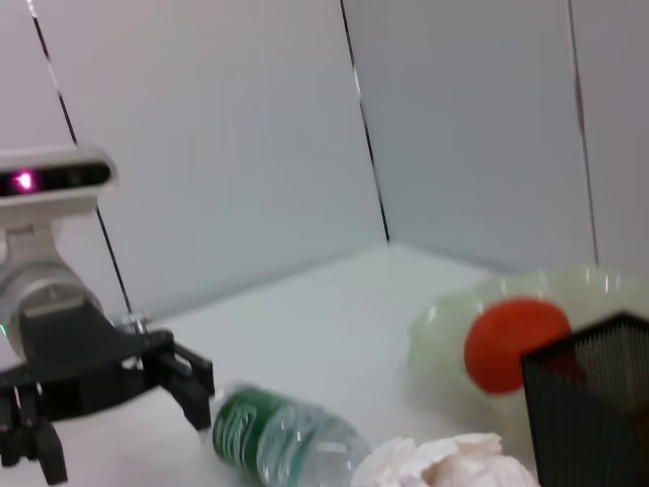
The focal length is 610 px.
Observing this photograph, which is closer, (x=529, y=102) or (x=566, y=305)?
(x=566, y=305)

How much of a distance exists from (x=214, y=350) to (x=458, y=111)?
404mm

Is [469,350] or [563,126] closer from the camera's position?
[469,350]

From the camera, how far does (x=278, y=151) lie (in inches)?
35.35

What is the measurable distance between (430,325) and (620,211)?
0.693 ft

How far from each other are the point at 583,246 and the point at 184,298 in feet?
1.773

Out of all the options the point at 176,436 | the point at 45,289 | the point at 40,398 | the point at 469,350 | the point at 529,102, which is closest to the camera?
the point at 40,398

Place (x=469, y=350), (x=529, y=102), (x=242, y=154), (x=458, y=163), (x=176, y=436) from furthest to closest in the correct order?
1. (x=242, y=154)
2. (x=458, y=163)
3. (x=529, y=102)
4. (x=176, y=436)
5. (x=469, y=350)

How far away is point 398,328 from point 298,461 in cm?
29.1

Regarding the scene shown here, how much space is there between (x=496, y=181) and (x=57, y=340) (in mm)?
517

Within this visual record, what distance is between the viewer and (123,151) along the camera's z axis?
820mm

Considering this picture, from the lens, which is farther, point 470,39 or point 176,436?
point 470,39

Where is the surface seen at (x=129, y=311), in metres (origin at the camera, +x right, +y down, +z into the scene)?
(-0.282, 0.093, 0.860)

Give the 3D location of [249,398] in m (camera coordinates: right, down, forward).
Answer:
(-0.060, 0.112, 0.451)

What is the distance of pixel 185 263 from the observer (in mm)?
878

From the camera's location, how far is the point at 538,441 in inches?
12.56

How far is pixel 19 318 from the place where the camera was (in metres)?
0.372

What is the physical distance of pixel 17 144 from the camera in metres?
0.774

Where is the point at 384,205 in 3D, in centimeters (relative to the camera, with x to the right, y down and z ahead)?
(8.4, -6.2, 96.5)

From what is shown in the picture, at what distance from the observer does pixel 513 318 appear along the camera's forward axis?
46.0 centimetres

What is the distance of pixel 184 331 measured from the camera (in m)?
0.803

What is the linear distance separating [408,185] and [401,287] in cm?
17.7

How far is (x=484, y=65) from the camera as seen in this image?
2.207 ft
